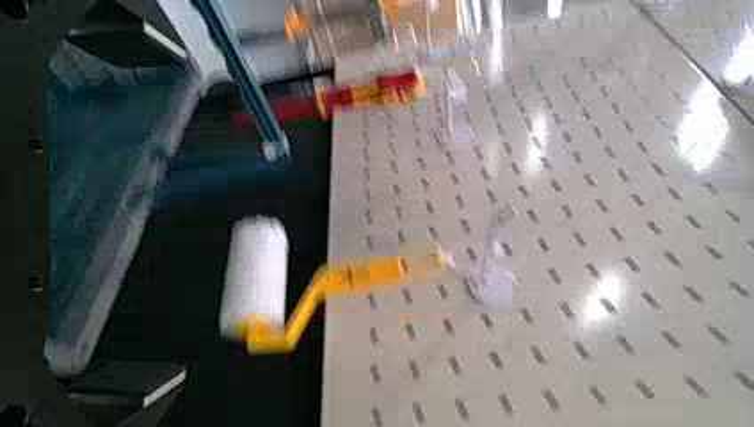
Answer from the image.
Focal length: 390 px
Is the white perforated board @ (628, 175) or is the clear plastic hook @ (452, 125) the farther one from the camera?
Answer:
the clear plastic hook
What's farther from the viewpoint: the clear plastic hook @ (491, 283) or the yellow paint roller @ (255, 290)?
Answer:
the clear plastic hook
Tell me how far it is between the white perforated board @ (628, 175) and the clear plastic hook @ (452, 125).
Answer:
173 mm
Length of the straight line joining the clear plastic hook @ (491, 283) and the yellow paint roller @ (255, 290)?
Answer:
176 mm
